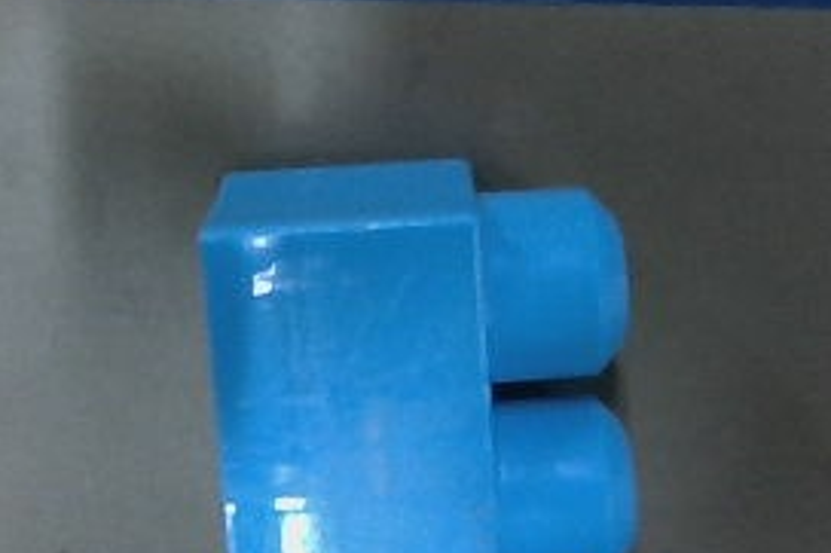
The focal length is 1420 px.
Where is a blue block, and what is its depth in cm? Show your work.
Location: (410, 514)
Edge pixels: (228, 511), (634, 490)
Span in pixels = sqrt((634 - 228)^2 + (511 - 490)^2) = 407 px
Actual span ≈ 5.6 cm
Depth = focal length * actual span / span in pixels = 1420 * 5.6 / 407 = 19.5 cm
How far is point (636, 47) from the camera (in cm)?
20.9
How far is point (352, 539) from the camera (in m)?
0.19
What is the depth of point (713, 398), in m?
0.22
